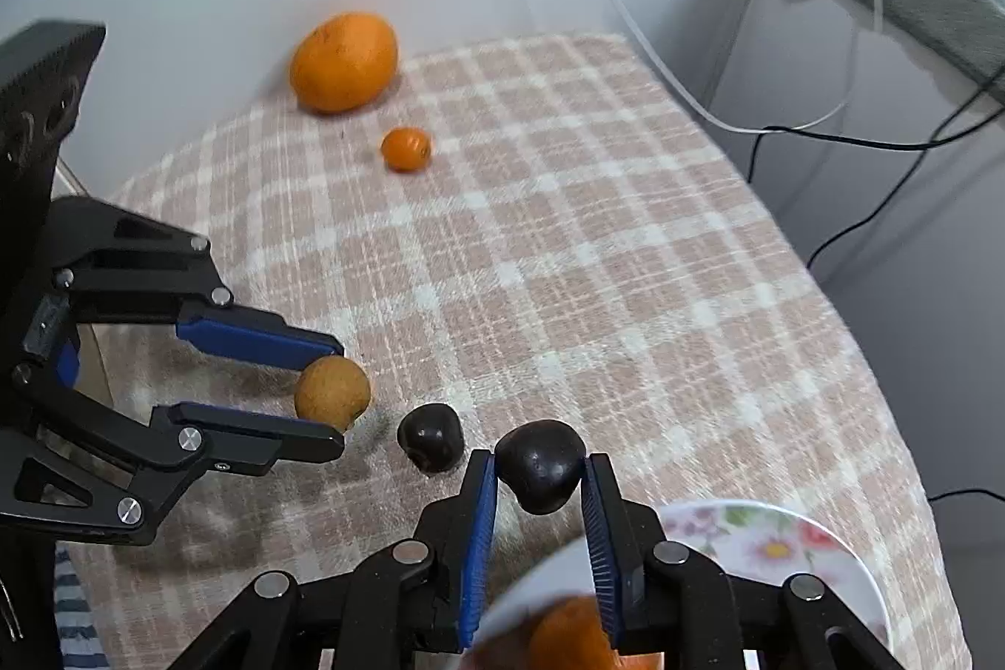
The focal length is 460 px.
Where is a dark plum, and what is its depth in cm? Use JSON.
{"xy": [540, 466], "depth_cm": 11.3}
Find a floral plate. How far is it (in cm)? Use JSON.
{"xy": [838, 554], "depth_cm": 12.8}
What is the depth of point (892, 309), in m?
0.302
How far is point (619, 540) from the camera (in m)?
0.083
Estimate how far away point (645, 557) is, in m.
0.078
